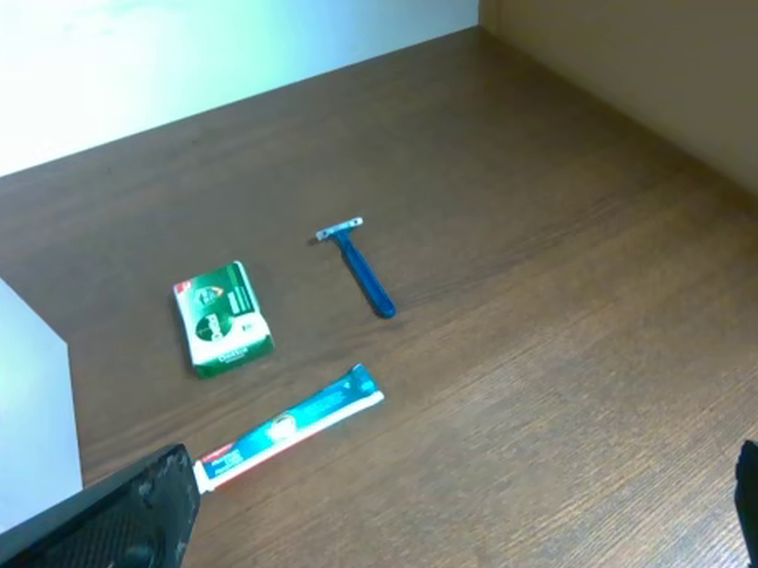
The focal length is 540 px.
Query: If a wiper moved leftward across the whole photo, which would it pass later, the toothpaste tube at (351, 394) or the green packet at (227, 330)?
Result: The green packet.
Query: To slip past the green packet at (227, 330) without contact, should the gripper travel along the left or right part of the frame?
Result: Right.
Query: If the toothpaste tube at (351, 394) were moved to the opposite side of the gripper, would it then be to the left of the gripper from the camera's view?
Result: No.
